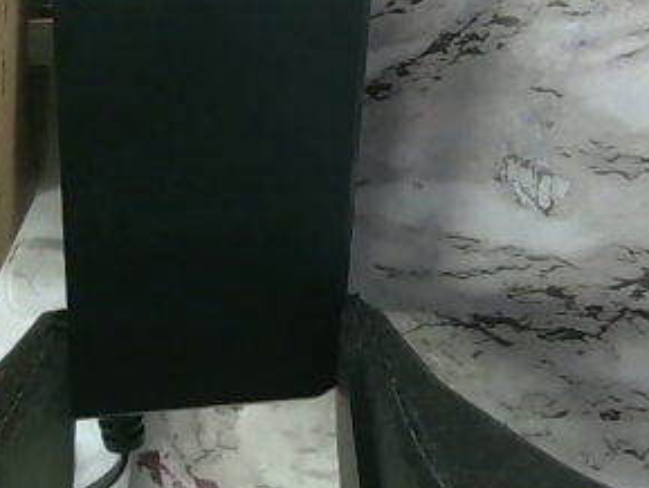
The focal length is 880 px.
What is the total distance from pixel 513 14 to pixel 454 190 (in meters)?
0.031

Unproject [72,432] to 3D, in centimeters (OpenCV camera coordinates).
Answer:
(-3.4, 2.6, 11.8)

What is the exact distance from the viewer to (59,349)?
125mm

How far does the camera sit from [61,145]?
0.381ft

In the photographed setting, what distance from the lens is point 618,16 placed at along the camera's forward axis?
0.133 m

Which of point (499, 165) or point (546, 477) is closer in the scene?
point (546, 477)

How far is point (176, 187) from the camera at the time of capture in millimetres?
123

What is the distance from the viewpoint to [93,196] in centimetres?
12.0

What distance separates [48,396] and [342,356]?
4.9cm

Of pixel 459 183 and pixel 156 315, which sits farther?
pixel 459 183

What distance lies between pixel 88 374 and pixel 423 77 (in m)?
0.074

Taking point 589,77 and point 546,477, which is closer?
point 546,477

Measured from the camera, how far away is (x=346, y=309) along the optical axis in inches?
5.68

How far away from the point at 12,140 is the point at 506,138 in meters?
0.078

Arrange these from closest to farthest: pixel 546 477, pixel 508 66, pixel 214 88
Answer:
pixel 546 477
pixel 214 88
pixel 508 66

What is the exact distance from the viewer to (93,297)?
12.7 centimetres

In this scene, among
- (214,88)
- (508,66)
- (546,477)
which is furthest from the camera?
(508,66)

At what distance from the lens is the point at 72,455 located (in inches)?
4.66

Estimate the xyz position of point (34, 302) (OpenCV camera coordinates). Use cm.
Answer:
(-5.4, 1.1, 16.1)

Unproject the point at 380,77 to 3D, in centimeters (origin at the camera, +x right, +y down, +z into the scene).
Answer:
(1.0, -2.9, 15.6)

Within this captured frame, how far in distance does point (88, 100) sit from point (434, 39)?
6.3 cm

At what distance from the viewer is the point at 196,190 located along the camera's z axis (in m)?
0.124

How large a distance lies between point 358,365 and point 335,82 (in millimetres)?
40
